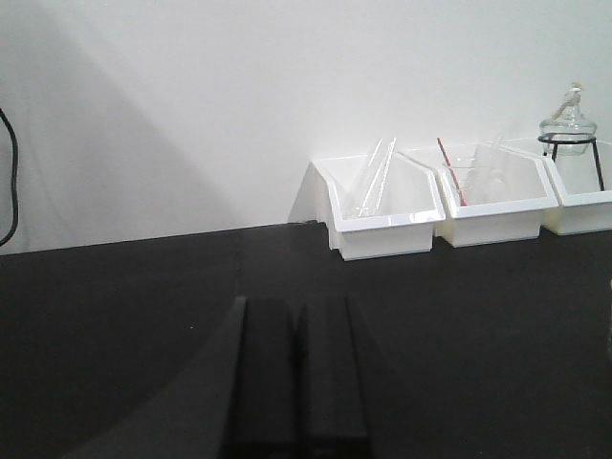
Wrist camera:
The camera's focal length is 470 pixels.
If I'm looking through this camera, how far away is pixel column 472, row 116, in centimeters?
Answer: 85.2 centimetres
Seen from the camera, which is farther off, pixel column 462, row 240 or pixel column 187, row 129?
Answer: Pixel column 187, row 129
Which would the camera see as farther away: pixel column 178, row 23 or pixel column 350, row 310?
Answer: Pixel column 178, row 23
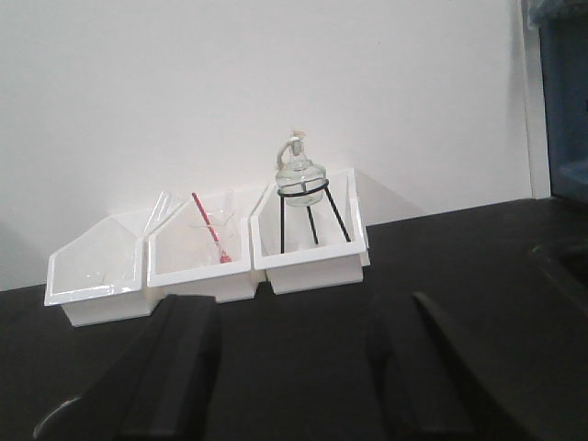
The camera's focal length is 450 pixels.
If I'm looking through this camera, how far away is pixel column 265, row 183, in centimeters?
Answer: 82.9 centimetres
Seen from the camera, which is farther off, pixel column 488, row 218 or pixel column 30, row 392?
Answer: Pixel column 488, row 218
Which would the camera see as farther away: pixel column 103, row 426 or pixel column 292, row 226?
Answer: Pixel column 292, row 226
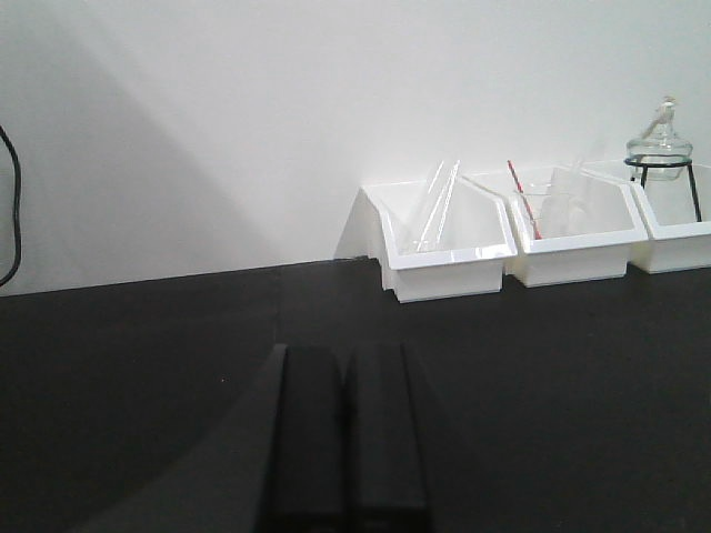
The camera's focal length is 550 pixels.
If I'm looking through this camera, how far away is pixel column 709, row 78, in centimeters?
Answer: 85.1 centimetres
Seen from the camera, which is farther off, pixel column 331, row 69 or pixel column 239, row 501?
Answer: Pixel column 331, row 69
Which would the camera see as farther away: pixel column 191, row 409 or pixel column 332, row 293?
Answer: Pixel column 332, row 293
